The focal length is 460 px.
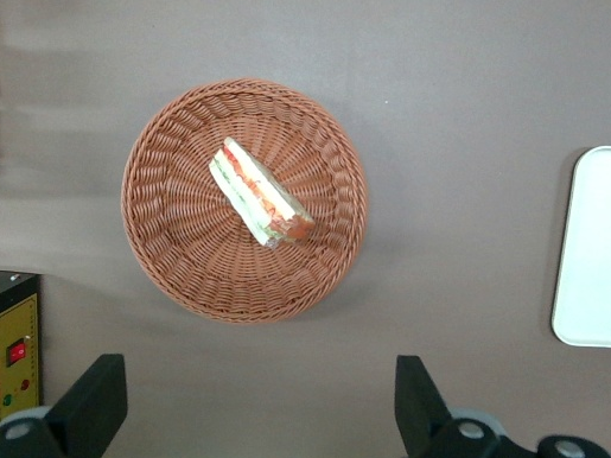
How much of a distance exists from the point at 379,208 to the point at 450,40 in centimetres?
22.2

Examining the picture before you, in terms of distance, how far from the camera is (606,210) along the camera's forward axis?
23.30 inches

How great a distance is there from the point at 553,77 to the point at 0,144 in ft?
2.317

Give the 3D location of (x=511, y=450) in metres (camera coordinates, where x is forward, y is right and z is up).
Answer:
(0.107, 0.047, -0.051)

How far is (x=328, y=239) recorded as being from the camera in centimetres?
58.3

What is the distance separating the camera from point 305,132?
0.558 metres

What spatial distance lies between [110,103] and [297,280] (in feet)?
1.069

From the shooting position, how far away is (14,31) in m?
0.557

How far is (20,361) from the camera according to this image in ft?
1.914

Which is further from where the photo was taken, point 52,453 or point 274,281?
point 274,281

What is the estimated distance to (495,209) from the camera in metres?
0.596

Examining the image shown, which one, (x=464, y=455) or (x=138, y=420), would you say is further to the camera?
(x=138, y=420)

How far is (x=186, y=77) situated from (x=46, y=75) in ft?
0.586

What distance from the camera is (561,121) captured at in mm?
574

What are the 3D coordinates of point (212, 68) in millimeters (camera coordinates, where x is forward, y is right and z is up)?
(564, -115, 200)

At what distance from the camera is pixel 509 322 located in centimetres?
62.7

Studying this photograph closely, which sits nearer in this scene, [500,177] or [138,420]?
[500,177]

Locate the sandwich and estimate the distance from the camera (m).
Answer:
[261, 193], 0.491 m

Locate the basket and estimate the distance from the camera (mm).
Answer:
(161, 221), 586 mm
